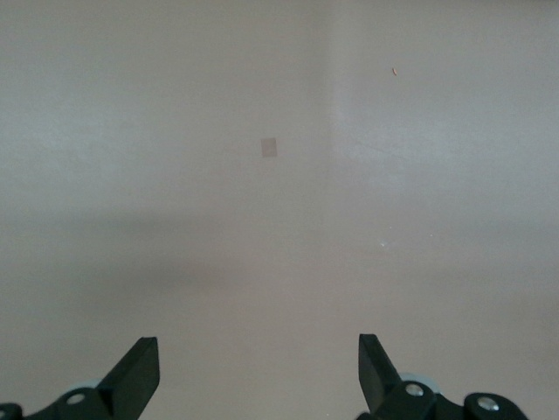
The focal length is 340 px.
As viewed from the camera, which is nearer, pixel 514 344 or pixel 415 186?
pixel 415 186

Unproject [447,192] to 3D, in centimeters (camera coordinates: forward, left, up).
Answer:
(55.5, -27.3, 3.6)

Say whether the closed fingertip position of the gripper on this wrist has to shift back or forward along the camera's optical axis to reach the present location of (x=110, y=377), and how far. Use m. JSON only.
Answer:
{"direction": "back", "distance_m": 0.048}

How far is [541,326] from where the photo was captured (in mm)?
591

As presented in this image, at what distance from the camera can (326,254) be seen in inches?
22.16

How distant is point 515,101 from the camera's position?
53.9cm

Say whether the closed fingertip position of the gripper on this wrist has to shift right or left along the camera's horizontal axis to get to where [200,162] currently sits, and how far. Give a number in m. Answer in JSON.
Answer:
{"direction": "left", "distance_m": 0.120}

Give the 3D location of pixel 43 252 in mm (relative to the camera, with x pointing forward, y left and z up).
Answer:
(549, 391, -63)

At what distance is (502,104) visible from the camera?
0.539 m

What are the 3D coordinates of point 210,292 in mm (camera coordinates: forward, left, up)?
(566, 119, -132)

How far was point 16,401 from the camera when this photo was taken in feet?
1.899

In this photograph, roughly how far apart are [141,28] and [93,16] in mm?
71

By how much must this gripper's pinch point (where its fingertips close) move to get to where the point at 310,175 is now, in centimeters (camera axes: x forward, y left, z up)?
(38.1, -5.6, 12.4)

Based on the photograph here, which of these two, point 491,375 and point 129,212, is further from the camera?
point 491,375

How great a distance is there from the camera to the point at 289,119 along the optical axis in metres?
0.533

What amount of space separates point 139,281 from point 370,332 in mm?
402

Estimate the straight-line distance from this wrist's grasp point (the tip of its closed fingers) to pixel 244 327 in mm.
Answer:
435

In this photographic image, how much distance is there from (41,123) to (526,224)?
804 mm

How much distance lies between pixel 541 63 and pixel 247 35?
1.530 feet

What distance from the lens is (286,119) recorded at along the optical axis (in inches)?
20.98

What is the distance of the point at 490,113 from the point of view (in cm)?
54.1

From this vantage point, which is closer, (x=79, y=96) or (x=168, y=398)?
(x=79, y=96)

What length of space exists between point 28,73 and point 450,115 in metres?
0.660

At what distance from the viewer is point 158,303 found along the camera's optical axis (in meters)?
0.566

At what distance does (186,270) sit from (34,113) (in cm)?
33.9
